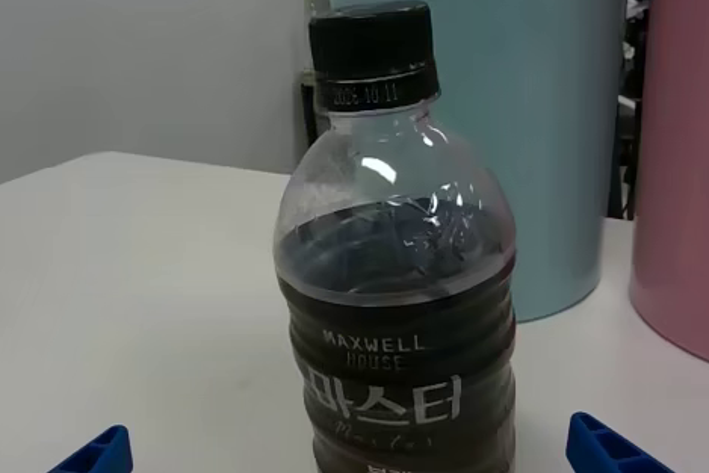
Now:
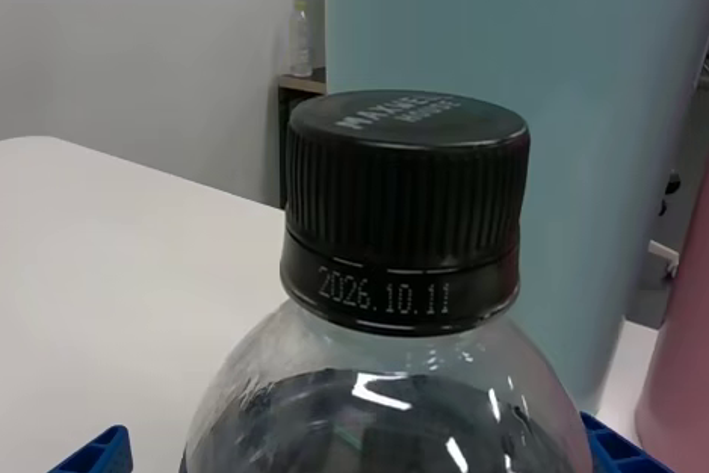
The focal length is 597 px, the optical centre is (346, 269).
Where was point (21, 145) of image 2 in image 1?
[84, 158]
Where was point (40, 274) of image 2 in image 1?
[124, 249]
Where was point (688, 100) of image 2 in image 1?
[619, 15]
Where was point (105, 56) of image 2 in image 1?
[138, 77]
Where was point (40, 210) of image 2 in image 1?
[112, 204]
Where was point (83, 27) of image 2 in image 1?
[116, 53]
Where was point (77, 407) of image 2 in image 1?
[175, 331]
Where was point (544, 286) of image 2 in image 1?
[526, 175]
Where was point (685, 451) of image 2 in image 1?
[659, 296]
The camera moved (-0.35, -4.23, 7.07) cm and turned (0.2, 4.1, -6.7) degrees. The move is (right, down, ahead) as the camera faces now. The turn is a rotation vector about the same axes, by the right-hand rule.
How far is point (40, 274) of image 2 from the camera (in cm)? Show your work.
Same point in image 1: (124, 249)
Lens distortion: small
Corrected for the turn = (124, 249) rotated by (-0.2, -4.1, 6.7) degrees = (78, 221)
Parallax in y = 221 - 274 = -53 px
Pixels from centre = 221 - 269 = -48 px
Depth = (focal length * move down - pixels from centre * move ahead) / parallax = (597 * (-4.23) - (-48) * 7.07) / (-53) = (-2525.31 - (-339.36)) / (-53) = -2185.95 / (-53) = 41.2 cm
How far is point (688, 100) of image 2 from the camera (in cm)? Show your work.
Same point in image 1: (619, 15)
Lens distortion: small
Corrected for the turn = (619, 15) rotated by (-0.2, -4.1, 6.7) degrees = (595, 55)
Parallax in x = 595 - 688 = -93 px
Pixels from centre = 595 - 346 = 249 px
Depth = (focal length * move right - pixels from centre * move ahead) / parallax = (597 * (-0.35) - 249 * 7.07) / (-93) = (-208.95 - 1760.43) / (-93) = -1969.38 / (-93) = 21.2 cm
